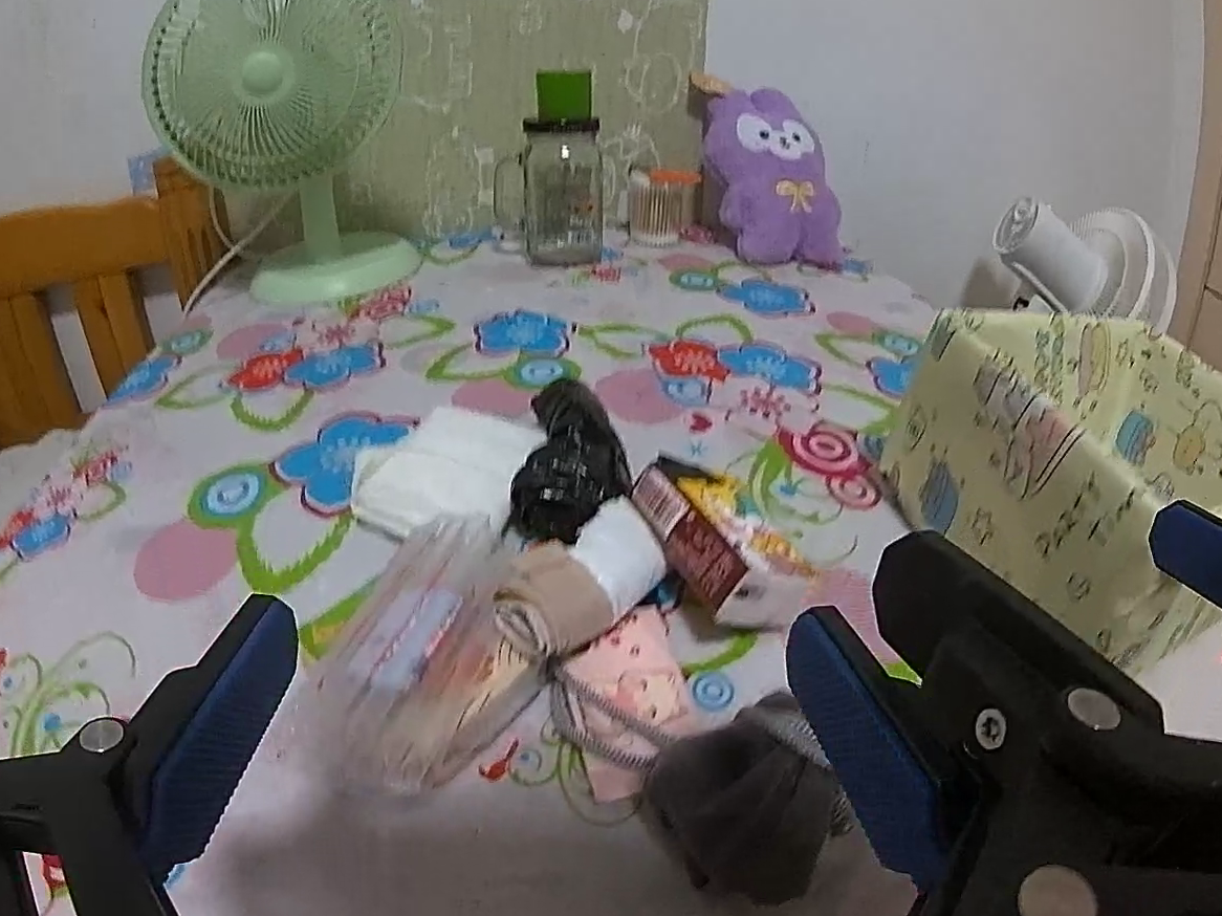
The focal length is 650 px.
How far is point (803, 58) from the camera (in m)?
0.629
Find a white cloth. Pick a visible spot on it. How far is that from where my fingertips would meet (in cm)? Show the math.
Where the fingertips would meet: pixel (536, 592), depth ≈ 13.1 cm
White cloth: pixel (458, 464), depth ≈ 28.5 cm
Forward = object depth − fingertip depth = 28.5 − 13.1 = 15.4 cm
Right of the fingertips ≈ -3.5 cm
Down from the fingertips ≈ -1.7 cm
Straight-line distance = √(forward² + right² + down²) = √(15.4² + (-3.5)² + (-1.7)²) = 15.9 cm
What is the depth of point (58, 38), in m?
0.507
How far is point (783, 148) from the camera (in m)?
0.587
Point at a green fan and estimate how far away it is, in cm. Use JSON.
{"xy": [271, 62], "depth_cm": 39.4}
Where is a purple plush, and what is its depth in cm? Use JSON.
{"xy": [779, 209], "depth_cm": 58.0}
